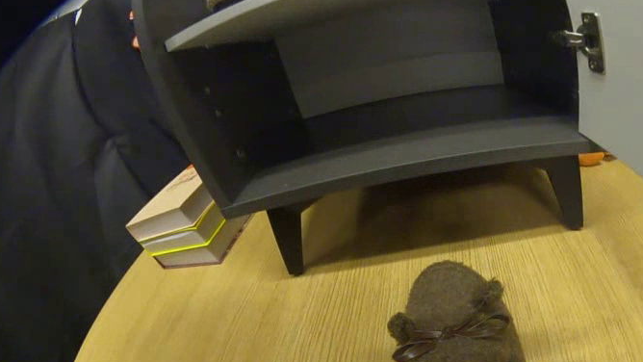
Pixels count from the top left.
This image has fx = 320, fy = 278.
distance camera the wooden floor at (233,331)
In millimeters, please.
294 mm
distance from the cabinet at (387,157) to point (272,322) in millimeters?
211 mm
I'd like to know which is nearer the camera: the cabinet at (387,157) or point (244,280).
the cabinet at (387,157)
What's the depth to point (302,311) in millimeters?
283 mm
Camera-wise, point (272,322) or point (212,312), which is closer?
point (272,322)
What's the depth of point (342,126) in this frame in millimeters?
398 mm
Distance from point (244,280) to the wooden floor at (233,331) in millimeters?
87 mm
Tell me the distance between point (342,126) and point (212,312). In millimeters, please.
304 mm
